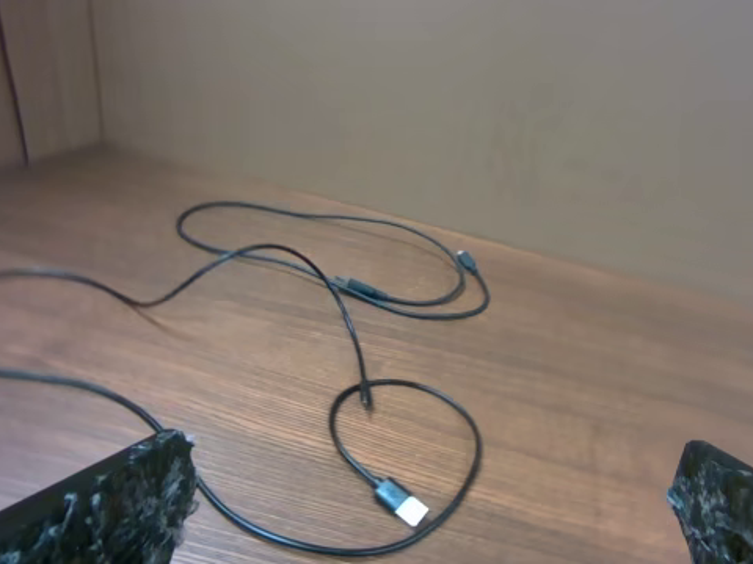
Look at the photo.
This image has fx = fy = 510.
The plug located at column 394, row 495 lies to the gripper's left.
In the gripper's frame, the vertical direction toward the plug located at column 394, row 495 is down.
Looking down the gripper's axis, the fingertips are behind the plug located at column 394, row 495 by 5.2 inches.
